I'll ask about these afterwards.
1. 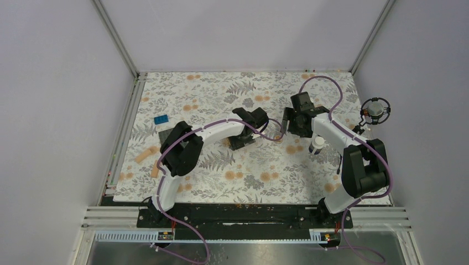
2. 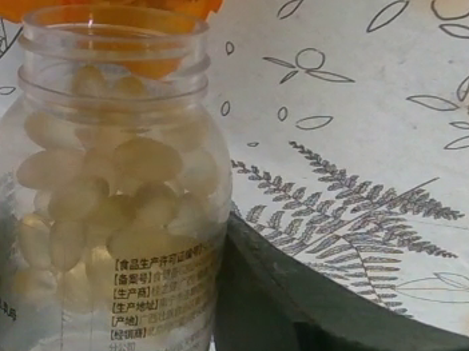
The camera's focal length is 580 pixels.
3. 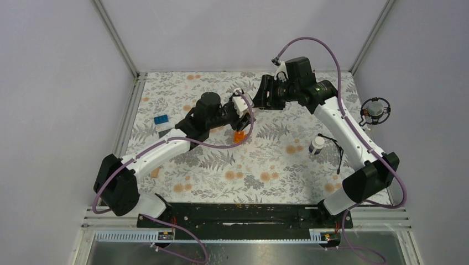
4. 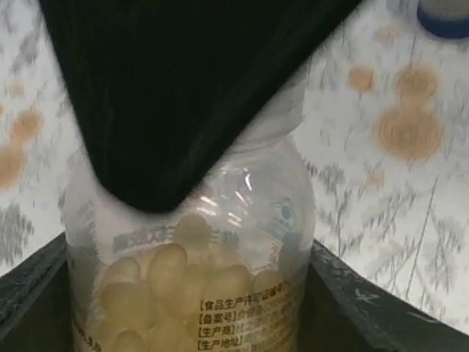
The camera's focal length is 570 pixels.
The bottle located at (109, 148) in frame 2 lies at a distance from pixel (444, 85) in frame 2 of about 3.2 inches.
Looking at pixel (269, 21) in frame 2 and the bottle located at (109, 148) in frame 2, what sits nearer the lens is the bottle located at (109, 148) in frame 2.
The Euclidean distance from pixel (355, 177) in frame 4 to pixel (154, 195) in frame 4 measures 13.1 inches.
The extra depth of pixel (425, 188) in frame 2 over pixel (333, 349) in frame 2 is 3.9 inches.
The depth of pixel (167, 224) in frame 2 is 4.1 inches.
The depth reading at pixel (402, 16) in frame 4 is 17.8 inches.
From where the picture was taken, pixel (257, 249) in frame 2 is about 4.4 inches away.
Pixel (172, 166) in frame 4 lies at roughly 3.2 inches from the camera.
